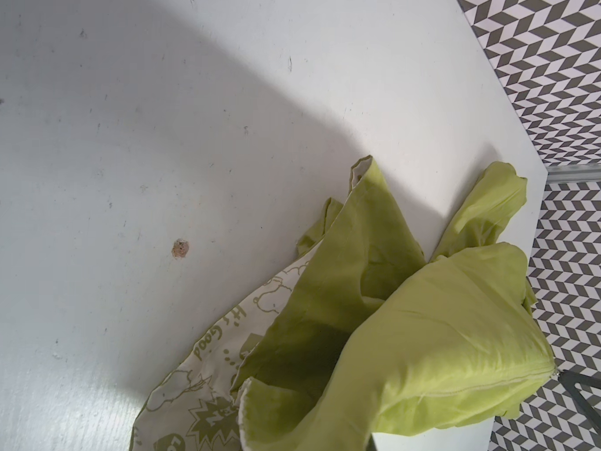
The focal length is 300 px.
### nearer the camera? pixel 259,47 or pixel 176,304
pixel 176,304

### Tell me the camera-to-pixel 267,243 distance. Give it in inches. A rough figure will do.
10 inches

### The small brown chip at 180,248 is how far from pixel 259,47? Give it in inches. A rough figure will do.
6 inches

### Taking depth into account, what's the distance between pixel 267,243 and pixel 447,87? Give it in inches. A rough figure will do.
13 inches

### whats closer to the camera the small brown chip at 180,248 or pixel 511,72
the small brown chip at 180,248

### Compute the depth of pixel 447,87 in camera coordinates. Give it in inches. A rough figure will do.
15 inches

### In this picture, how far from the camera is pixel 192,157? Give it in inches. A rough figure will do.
9 inches

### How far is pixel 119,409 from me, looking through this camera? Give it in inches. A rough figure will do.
8 inches

